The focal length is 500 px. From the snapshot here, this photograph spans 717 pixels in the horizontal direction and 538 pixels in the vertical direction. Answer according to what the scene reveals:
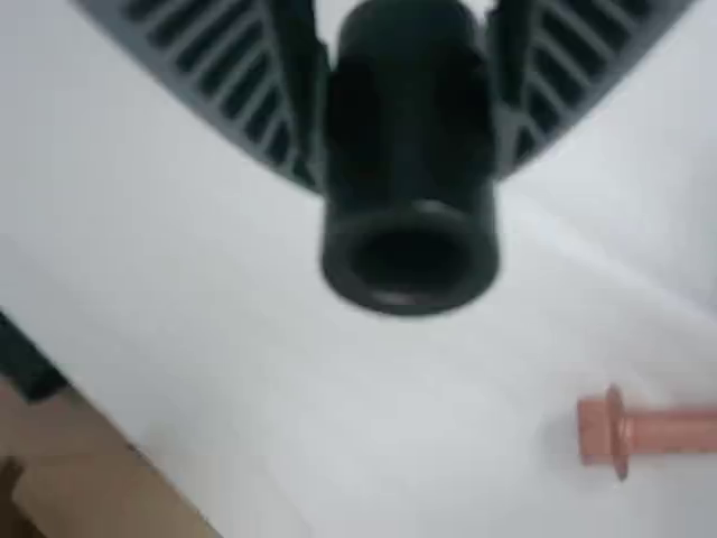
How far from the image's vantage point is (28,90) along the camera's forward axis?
0.770 feet

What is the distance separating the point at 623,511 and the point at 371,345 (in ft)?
0.514

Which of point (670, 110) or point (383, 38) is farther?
point (670, 110)

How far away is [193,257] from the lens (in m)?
0.242

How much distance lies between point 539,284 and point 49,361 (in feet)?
0.783

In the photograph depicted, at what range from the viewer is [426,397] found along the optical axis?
253 millimetres

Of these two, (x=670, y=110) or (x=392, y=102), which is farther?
(x=670, y=110)

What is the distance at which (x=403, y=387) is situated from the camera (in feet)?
0.825

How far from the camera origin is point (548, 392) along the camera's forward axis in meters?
0.257

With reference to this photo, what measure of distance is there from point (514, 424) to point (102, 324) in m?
0.207

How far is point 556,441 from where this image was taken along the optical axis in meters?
0.258

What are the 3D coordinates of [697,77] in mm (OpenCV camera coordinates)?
(166, -98, 257)

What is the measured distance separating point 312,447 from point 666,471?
182mm

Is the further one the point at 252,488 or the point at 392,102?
the point at 252,488

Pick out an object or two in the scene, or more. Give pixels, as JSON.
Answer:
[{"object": "black sleeve", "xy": [409, 240]}]

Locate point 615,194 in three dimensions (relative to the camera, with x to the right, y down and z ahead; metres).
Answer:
(0.123, -0.038, 0.256)

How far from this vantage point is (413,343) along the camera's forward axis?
251 millimetres

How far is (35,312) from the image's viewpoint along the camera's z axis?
23.7 centimetres
